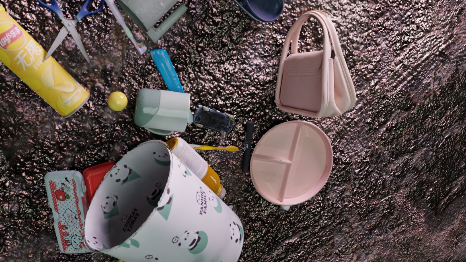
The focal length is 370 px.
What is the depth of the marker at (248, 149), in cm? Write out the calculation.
Edge pixels: (250, 120), (244, 172)
Actual span parallel to the image plane ~ 13.1 cm
Apparent span = sqrt((250 - 244)**2 + (172 - 120)**2) = 52 px
Depth = focal length * actual span / apparent span = 370 * 13.1 / 52 = 93.2 cm
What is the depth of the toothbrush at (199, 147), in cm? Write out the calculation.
Edge pixels: (169, 146), (238, 149)
Actual span parallel to the image plane ~ 16.4 cm
Apparent span = sqrt((238 - 169)**2 + (149 - 146)**2) = 69 px
Depth = focal length * actual span / apparent span = 370 * 16.4 / 69 = 87.9 cm
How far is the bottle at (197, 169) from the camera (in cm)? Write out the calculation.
Edge pixels: (170, 138), (225, 194)
Actual span parallel to the image plane ~ 17.8 cm
Apparent span = sqrt((225 - 170)**2 + (194 - 138)**2) = 78 px
Depth = focal length * actual span / apparent span = 370 * 17.8 / 78 = 84.4 cm
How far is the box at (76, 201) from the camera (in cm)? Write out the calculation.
Edge pixels: (86, 168), (86, 253)
Actual span parallel to the image plane ~ 18.3 cm
Apparent span = 253 - 168 = 85 px
Depth = focal length * actual span / apparent span = 370 * 18.3 / 85 = 79.7 cm
